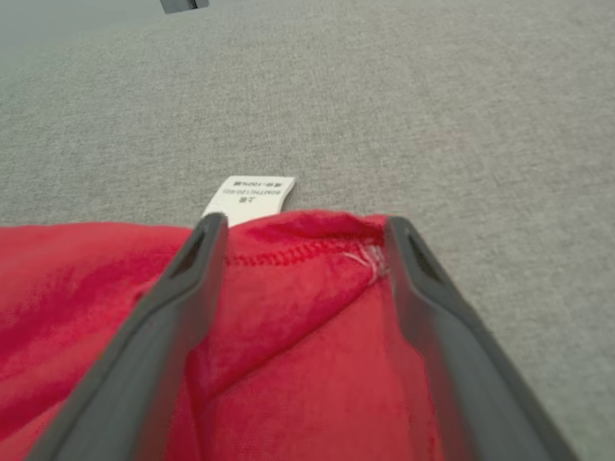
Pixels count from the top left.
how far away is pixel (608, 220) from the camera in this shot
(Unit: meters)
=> 0.121m
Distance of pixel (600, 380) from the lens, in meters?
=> 0.097m
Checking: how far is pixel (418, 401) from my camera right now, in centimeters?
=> 9.7cm
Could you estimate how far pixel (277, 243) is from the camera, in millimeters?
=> 120mm
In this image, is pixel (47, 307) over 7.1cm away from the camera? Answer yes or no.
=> Yes
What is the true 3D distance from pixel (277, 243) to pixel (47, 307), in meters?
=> 0.066m
